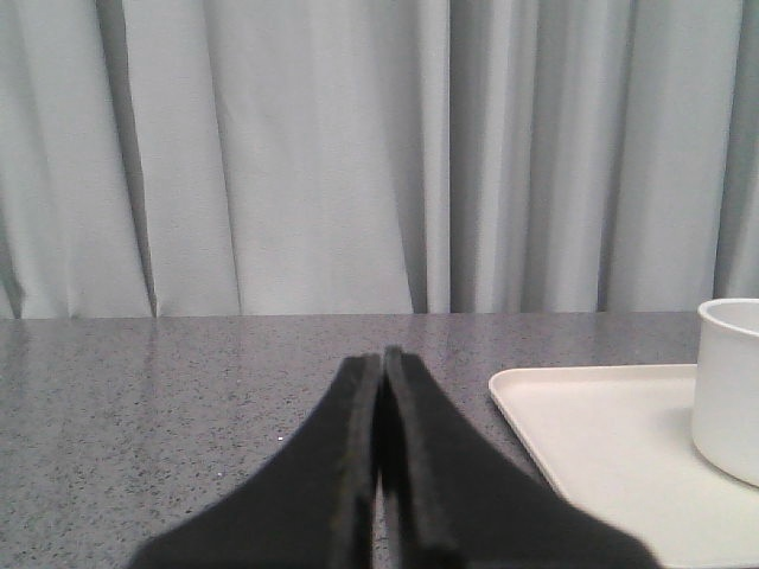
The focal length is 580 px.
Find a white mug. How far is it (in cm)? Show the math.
Position in the image: (726, 408)
Opposite edges: (725, 299), (725, 471)
Size in the image = 471 - 299 = 172 px
Real size: about 10.3 cm
Depth = focal length * real size / size in the image = 580 * 10.3 / 172 = 34.7 cm
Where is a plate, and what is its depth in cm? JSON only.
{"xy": [605, 432], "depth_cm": 37.7}
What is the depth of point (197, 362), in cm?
49.7
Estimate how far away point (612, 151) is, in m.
0.669
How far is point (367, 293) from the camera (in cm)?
64.2
